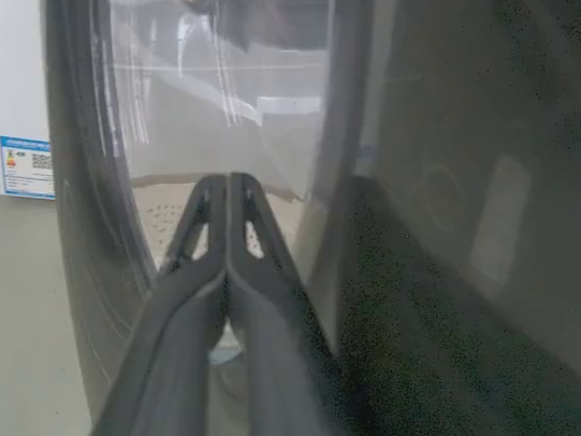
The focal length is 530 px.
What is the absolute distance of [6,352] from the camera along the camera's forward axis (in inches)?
22.75

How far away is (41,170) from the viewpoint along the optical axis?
0.624 m

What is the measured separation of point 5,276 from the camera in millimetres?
625

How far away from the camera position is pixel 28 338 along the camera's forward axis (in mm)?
593

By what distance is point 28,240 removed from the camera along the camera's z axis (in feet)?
2.166

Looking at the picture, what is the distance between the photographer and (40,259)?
0.652 metres

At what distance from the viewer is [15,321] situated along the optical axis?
599mm
